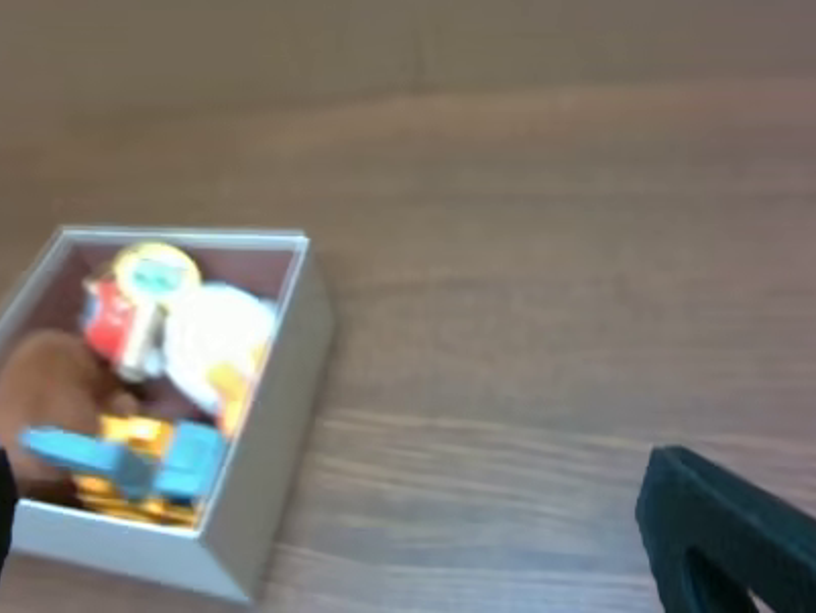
**Question:** Exercise: find the lateral displacement from the fingertips to the container at x=265, y=473.
**Answer:** left: 3.0 centimetres

**Question:** What is the projected distance from the fingertips to the container at x=265, y=473 along the approach direction?
**Answer:** 20.2 centimetres

